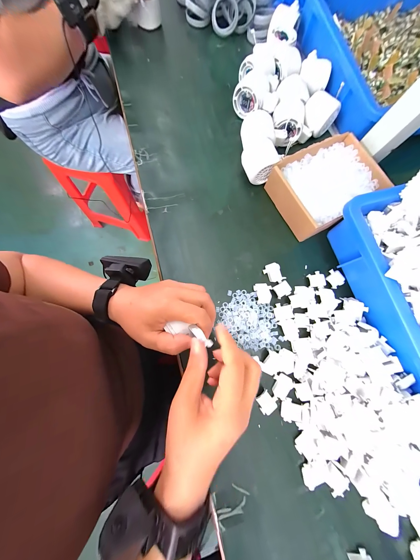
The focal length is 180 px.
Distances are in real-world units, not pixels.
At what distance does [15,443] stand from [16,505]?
0.123 feet

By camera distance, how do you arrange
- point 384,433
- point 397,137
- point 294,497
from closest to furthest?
1. point 384,433
2. point 294,497
3. point 397,137

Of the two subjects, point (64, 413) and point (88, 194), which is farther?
point (88, 194)

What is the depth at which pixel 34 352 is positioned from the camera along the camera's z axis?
0.540ft

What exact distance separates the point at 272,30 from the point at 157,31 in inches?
10.52

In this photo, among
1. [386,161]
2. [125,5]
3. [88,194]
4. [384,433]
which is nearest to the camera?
[384,433]

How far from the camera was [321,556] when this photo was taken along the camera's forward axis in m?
0.239

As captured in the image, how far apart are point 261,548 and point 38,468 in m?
0.302

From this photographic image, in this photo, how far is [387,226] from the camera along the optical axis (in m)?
0.267

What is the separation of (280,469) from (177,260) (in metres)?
0.344

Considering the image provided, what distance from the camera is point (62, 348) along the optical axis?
0.591 feet

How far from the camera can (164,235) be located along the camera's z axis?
0.315 m

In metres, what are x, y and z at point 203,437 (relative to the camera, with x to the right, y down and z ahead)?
(-0.006, 0.132, 0.153)

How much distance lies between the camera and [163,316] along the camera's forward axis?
0.212 m

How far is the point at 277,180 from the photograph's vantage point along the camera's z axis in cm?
32.0

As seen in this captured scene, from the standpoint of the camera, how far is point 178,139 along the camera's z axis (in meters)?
0.360

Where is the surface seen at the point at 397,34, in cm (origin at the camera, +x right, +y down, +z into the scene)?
(41.6, -54.5, 40.5)

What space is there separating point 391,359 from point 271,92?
1.649 feet

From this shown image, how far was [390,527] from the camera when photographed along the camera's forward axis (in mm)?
237

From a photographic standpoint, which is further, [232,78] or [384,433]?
[232,78]

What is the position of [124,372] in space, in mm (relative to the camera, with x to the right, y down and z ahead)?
(-154, 166, 327)

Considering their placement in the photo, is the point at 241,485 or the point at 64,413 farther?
the point at 241,485

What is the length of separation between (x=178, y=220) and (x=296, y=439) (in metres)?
0.386
